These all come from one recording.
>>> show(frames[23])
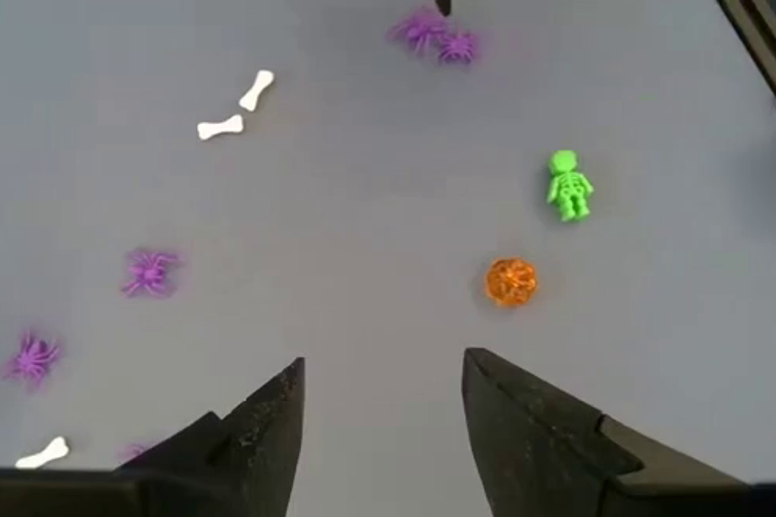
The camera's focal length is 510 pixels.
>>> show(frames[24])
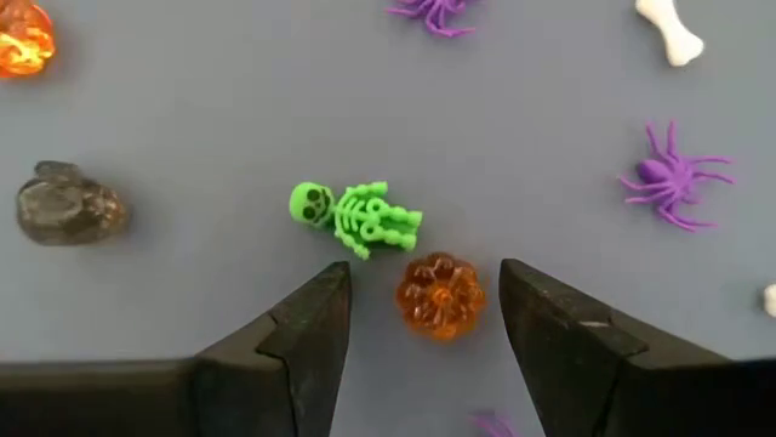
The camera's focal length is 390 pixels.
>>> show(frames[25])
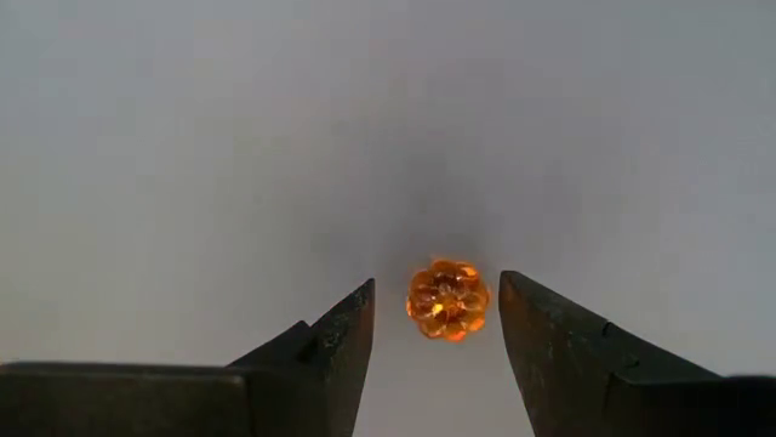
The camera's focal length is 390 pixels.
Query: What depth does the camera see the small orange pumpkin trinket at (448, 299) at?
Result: 11.0 centimetres.
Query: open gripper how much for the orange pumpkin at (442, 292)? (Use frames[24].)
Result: 2.2 centimetres.
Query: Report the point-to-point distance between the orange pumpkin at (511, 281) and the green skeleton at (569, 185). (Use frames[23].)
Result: 5.6 centimetres.
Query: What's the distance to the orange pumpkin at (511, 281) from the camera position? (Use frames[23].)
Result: 23.7 centimetres.
